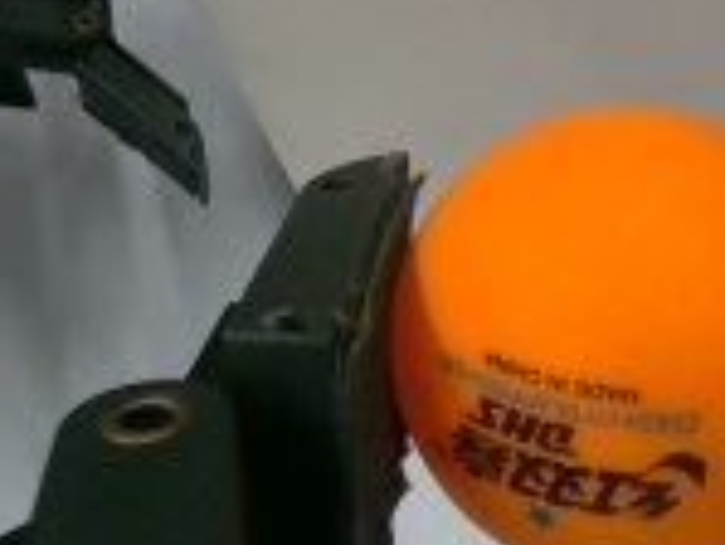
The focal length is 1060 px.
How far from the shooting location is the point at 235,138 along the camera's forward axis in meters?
0.333

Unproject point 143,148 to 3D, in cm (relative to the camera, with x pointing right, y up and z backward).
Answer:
(-5.1, 3.0, -26.1)

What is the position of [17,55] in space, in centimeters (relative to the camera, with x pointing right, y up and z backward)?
(-8.0, 5.2, -25.8)

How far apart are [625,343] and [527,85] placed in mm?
164

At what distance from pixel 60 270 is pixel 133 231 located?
23mm

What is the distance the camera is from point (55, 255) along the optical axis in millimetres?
326

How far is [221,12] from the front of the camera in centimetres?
19.8

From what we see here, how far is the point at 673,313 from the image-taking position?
0.066 metres

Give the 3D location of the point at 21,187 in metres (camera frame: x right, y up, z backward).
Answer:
(-0.103, 0.027, -0.342)

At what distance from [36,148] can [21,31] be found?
10.1 cm

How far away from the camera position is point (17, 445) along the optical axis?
299 millimetres

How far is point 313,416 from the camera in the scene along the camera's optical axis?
6.4cm

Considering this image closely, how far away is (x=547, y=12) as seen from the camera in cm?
20.4

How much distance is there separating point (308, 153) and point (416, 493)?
89 mm

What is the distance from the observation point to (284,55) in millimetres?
205

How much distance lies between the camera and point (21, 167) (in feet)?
1.134
